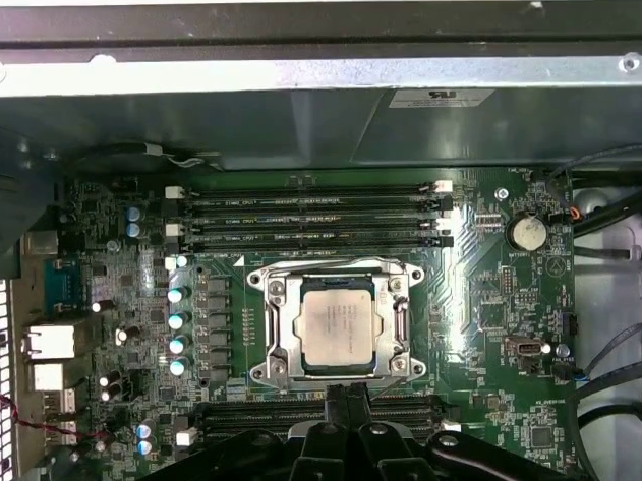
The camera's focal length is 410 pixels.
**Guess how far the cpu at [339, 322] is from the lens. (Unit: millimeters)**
About 230 mm.

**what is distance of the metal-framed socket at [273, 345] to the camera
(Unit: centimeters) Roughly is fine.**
About 23 cm.

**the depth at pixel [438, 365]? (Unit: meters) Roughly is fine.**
About 0.24 m.

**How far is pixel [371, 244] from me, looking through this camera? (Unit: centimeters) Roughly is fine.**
About 24 cm.

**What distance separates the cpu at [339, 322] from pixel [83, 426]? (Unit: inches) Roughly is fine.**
About 6 in.

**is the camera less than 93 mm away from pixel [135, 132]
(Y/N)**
N.

